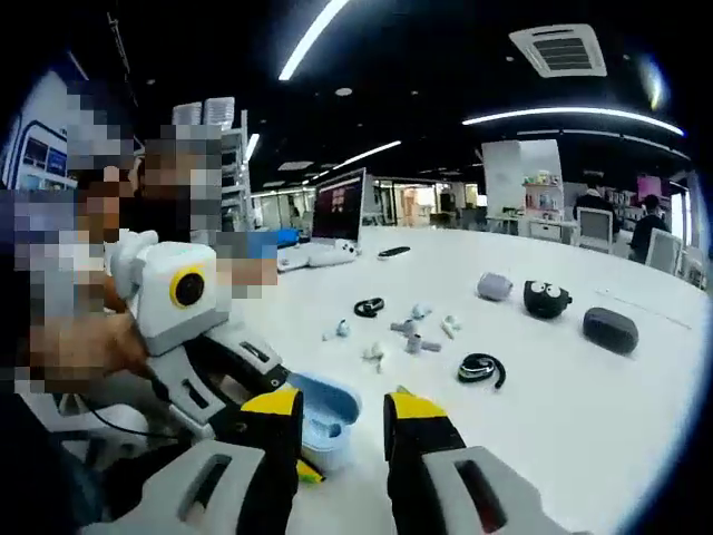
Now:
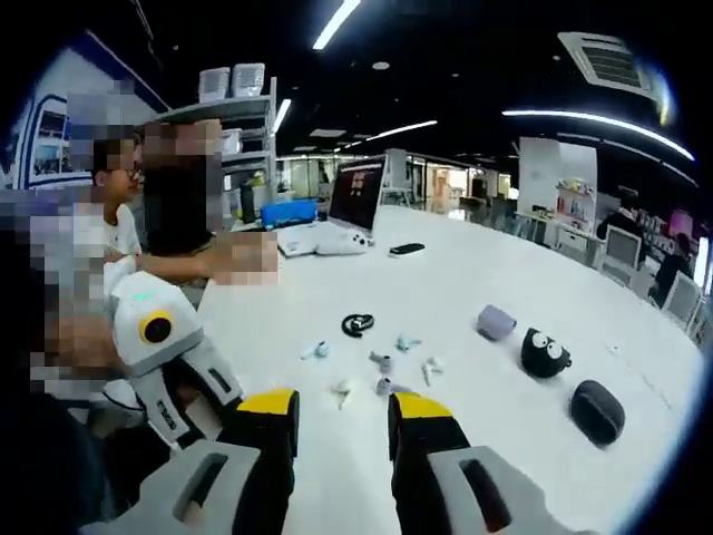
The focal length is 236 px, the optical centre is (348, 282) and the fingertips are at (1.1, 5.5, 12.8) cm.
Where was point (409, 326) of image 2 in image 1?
[419, 300]
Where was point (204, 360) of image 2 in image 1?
[234, 335]
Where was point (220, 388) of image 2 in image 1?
[256, 359]
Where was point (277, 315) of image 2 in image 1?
[286, 313]
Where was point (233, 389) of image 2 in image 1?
[271, 358]
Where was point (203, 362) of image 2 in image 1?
[233, 337]
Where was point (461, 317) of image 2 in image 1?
[462, 288]
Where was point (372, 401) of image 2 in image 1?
[407, 360]
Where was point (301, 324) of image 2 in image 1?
[312, 318]
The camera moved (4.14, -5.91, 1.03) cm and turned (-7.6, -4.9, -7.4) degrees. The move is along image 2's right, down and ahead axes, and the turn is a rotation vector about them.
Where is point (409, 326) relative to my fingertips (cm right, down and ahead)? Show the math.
Same point in image 1: (419, 300)
Lens distortion: small
Corrected for the turn = (419, 300) rotated by (7.6, 4.9, 7.4) degrees = (440, 279)
Parallax in y = 279 − 326 = -47 px
Pixels from centre = 279 − 282 = -3 px
Depth = (focal length × move down − pixels from centre × move ahead) / parallax = (236 × (-5.91) − (-3) × 1.03) / (-47) = (-1394.76 − (-3.09)) / (-47) = -1391.67 / (-47) = 29.6 cm
Right of the camera ≈ 8.0 cm
Down from the camera ≈ 5.8 cm
From the fingertips = (right, down, depth) − fingertips = (8.0, 5.8, 29.6) − (1.1, 5.5, 12.8) = (6.9, 0.3, 16.8) cm
Between the fingers? no
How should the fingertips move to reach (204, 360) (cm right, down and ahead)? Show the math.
Same point in image 1: (234, 335)
Lens distortion: too large to triangulate
Estimated depth ≈ 15.7 cm
Right of the camera ≈ -11.6 cm
Down from the camera ≈ 6.3 cm
From the fingertips = (right, down, depth) − fingertips = (-11.6, 6.3, 15.7) − (1.1, 5.5, 12.8) = (-12.7, 0.8, 2.9) cm
Between the fingers? no
